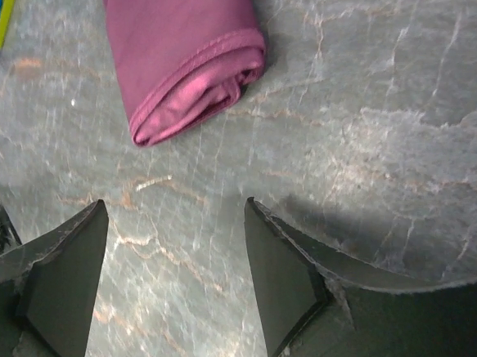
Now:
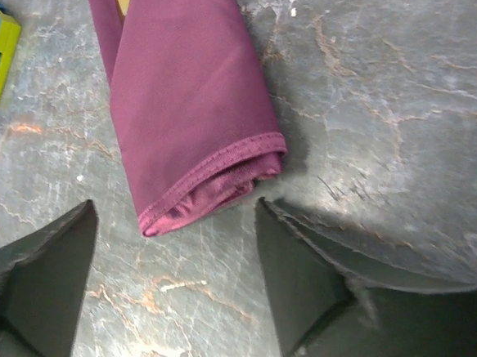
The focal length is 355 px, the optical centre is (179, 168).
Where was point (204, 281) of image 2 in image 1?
[169, 176]
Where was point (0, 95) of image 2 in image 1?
[4, 35]
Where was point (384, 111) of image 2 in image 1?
[312, 15]
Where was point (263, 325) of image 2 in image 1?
[213, 205]
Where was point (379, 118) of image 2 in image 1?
[308, 22]
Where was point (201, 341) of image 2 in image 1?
[165, 226]
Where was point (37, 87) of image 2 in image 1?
[37, 23]
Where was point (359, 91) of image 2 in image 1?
[295, 0]
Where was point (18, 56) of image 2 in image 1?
out of view
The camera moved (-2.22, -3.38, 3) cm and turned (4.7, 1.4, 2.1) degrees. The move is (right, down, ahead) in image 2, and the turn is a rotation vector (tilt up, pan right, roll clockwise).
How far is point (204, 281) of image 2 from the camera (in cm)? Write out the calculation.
Match in image 1: (169, 176)
Lens distortion: small
Corrected for the turn = (169, 176) rotated by (-4.7, -1.4, -2.1) degrees = (161, 206)
Shift in y = 206 - 281 = -75 px
Pixels from centre = 206 - 168 = 38 px
Depth = (focal length * move down - pixels from centre * move ahead) / shift = (355 * (-3.38) - 38 * 3) / (-75) = (-1199.9 - 114) / (-75) = -1313.9 / (-75) = 17.5 cm
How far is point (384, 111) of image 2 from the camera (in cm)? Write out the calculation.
Match in image 1: (312, 15)
Lens distortion: small
Corrected for the turn = (312, 15) rotated by (-4.7, -1.4, -2.1) degrees = (293, 45)
Shift in x = 293 - 384 = -91 px
Pixels from centre = 293 - 179 = 114 px
Depth = (focal length * move right - pixels from centre * move ahead) / shift = (355 * (-2.22) - 114 * 3) / (-91) = (-788.1 - 342) / (-91) = -1130.1 / (-91) = 12.4 cm
